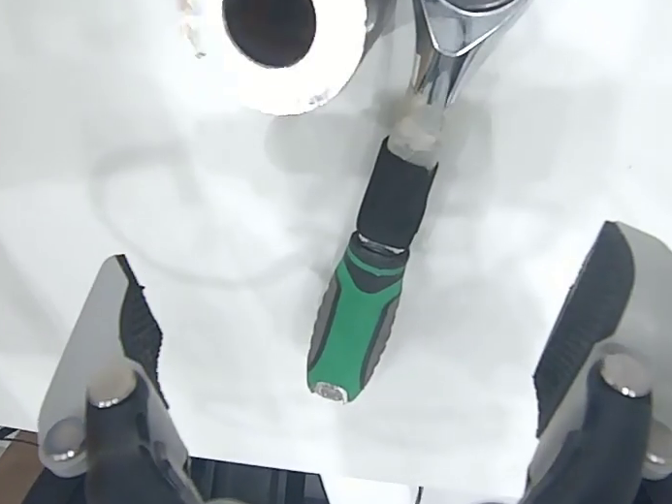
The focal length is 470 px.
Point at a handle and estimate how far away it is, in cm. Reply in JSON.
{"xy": [365, 291], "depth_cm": 16.7}
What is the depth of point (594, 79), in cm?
13.8
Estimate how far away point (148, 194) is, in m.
0.19
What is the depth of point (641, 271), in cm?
8.6
